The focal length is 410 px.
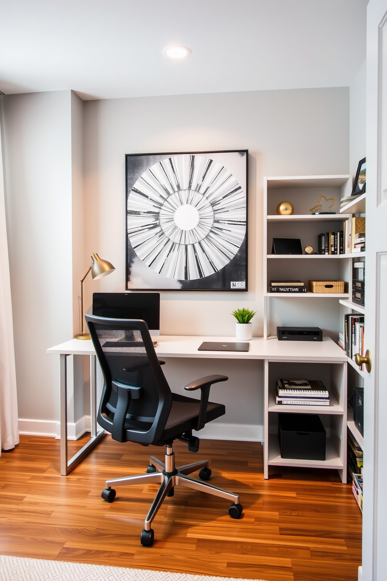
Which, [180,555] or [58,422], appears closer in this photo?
[180,555]

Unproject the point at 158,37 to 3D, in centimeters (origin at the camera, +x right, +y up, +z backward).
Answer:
(-19, 139, -223)

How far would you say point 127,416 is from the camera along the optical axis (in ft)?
6.51

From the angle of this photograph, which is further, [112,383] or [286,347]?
[286,347]

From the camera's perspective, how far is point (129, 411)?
198 cm

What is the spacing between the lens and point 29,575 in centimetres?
169

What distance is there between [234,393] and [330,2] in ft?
7.89

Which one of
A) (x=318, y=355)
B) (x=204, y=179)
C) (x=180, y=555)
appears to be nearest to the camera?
(x=180, y=555)

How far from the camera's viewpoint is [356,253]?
2309 millimetres

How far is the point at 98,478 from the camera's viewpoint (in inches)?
96.8

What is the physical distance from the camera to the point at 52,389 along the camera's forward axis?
3.04m

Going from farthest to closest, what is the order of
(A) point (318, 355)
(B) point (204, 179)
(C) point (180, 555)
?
(B) point (204, 179) → (A) point (318, 355) → (C) point (180, 555)

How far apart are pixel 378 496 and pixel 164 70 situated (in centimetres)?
257

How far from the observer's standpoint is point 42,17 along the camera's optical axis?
6.68 ft

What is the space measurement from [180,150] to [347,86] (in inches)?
48.8

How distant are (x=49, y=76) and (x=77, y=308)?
1587 mm

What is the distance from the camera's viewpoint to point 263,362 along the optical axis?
278 cm

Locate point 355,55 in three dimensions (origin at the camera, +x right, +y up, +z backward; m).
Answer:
(0.96, 1.39, -2.41)

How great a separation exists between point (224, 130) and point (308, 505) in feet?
8.10

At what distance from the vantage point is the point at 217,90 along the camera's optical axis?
291 centimetres

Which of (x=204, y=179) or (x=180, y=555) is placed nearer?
(x=180, y=555)

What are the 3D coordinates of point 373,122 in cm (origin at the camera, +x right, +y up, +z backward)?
(52, 49, -118)

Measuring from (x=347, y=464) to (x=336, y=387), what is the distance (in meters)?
0.47
